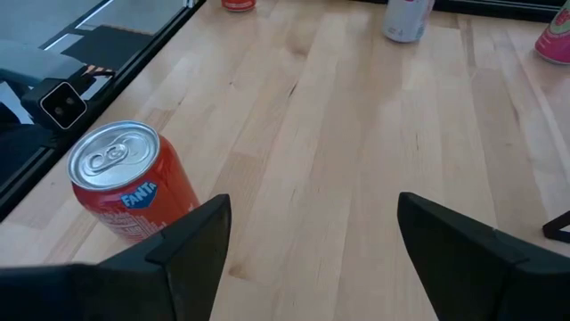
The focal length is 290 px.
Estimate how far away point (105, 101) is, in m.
0.387
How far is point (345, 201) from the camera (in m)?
0.293
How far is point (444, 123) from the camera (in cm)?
35.8
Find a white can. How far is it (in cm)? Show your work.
Location: (406, 14)
Edges: (383, 21), (426, 21)
Size in pixels = 426 - 383 = 43 px
Physical size ≈ 6.3 cm
Distance from the camera = focal length · physical size / size in pixels = 290 · 6.3 / 43 = 42.5 cm
